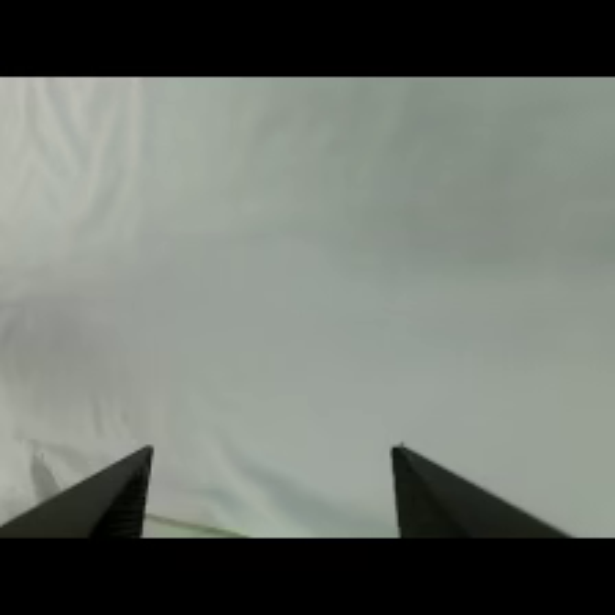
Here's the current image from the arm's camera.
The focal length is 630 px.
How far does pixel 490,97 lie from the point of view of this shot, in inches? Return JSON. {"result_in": 8.7}
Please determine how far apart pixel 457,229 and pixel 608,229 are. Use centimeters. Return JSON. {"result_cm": 5.2}
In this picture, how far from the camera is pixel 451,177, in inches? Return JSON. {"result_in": 9.3}
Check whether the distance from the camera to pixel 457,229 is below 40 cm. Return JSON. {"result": true}
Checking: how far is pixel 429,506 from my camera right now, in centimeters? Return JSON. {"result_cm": 16.4}
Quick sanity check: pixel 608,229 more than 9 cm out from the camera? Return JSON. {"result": true}
